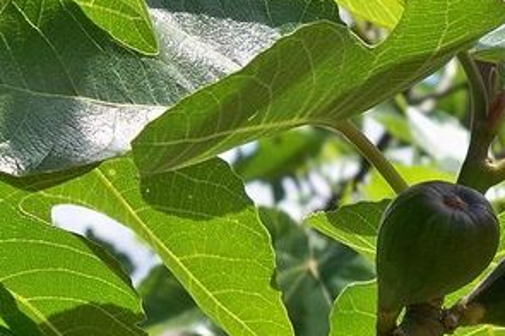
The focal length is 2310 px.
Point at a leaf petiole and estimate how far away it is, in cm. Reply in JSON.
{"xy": [370, 153], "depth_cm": 76.5}
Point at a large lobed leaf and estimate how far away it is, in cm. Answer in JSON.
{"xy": [320, 76], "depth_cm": 67.5}
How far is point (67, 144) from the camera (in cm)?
64.6
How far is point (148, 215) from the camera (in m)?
0.79
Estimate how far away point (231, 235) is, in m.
0.77
